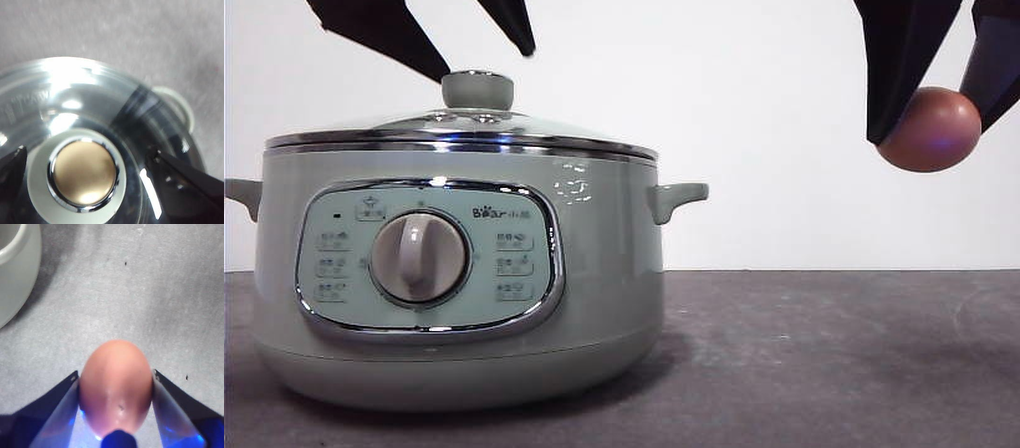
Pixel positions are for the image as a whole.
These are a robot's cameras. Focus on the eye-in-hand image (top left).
What would you say the width of the knob seen at 83,178 is (millimetres)?
39 mm

